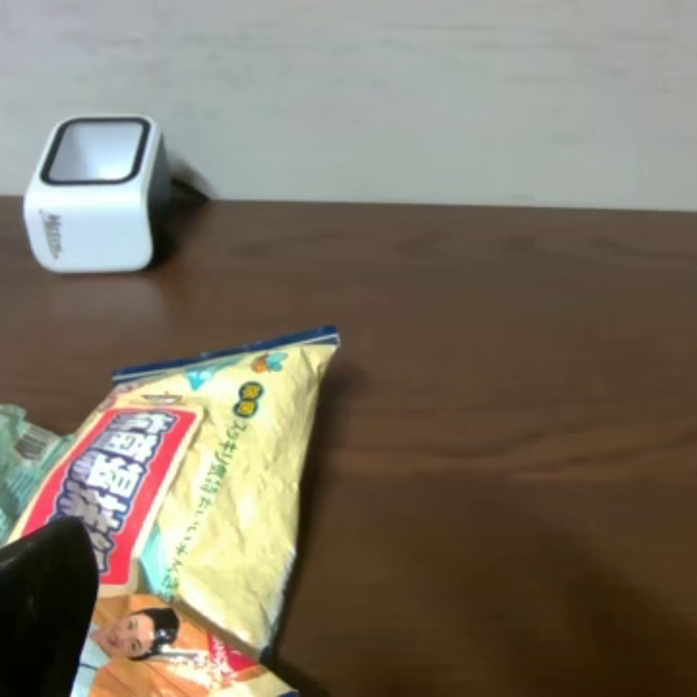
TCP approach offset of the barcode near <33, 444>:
17 centimetres
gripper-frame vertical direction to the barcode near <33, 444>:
Down
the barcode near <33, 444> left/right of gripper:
Left
